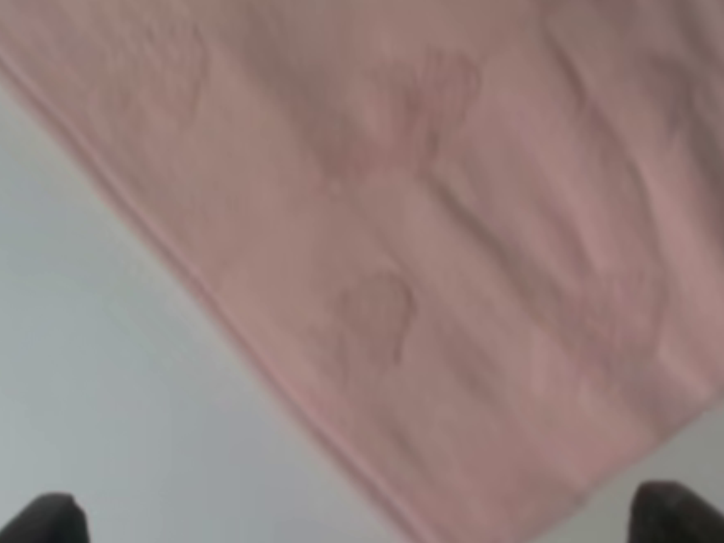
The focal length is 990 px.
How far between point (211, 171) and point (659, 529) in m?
0.177

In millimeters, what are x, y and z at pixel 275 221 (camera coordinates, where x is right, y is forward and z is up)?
(-23, 266, 13)

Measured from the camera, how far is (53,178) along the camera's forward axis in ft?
0.873

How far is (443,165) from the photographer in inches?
10.43

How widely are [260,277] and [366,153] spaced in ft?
0.143

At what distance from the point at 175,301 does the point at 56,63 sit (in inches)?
2.76

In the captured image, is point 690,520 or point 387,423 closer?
point 690,520

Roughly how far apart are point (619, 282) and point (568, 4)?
2.96 inches

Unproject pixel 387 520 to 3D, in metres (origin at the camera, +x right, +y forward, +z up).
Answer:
(0.007, 0.287, -0.072)

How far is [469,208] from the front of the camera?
268mm

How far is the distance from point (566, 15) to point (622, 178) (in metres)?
0.045

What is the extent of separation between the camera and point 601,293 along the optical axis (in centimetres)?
27.8

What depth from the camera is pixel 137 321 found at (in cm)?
27.5

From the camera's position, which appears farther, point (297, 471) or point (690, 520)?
point (297, 471)

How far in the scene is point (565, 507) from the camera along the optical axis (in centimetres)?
28.9

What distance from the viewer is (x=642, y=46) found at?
26.2 cm

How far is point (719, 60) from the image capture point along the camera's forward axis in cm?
26.6

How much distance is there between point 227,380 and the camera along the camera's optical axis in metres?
0.280

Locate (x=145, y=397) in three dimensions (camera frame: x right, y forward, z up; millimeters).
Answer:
(-61, 280, -36)

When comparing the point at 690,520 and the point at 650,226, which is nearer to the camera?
the point at 690,520

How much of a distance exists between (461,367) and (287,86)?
9.0cm
